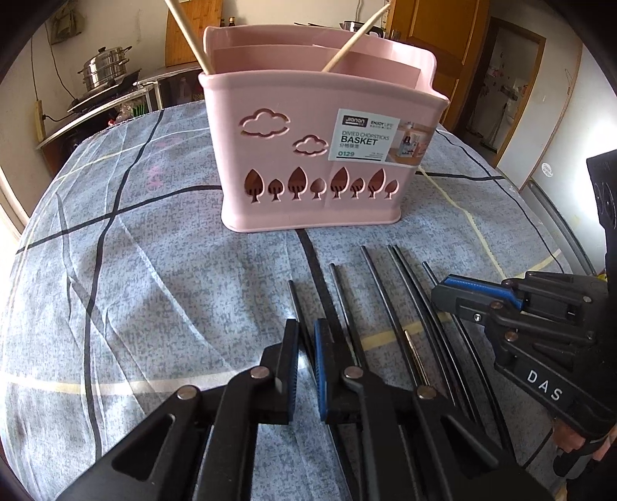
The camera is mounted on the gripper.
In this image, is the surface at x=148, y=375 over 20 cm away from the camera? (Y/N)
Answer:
N
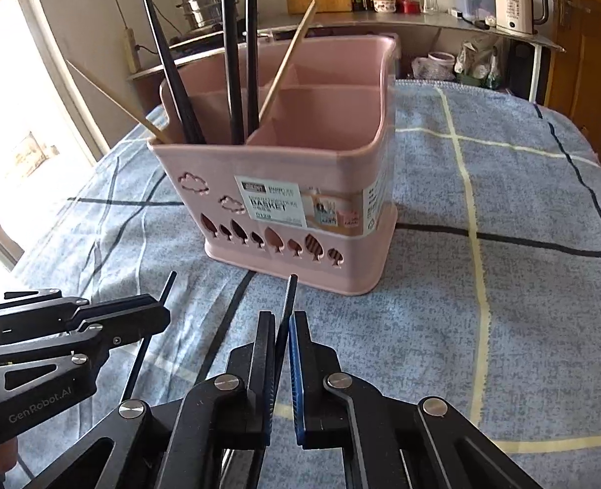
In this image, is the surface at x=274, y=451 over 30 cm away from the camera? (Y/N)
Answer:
N
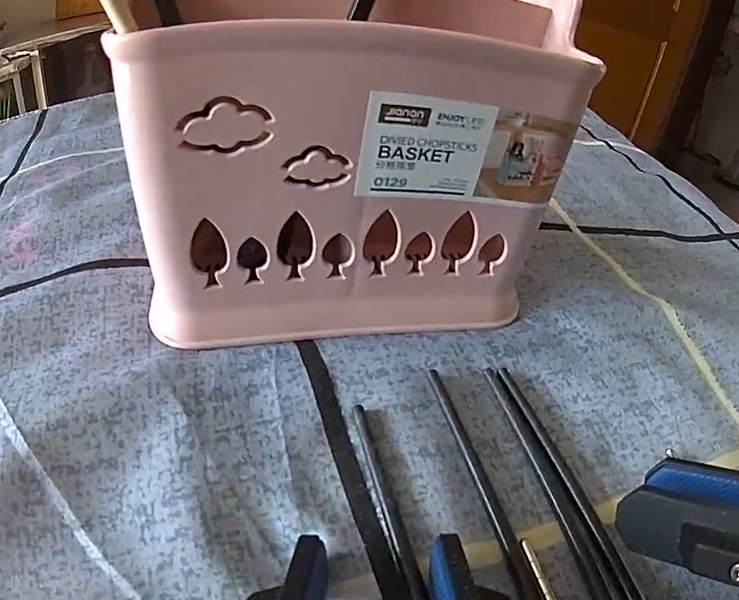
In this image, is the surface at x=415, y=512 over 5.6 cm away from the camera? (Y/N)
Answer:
Y
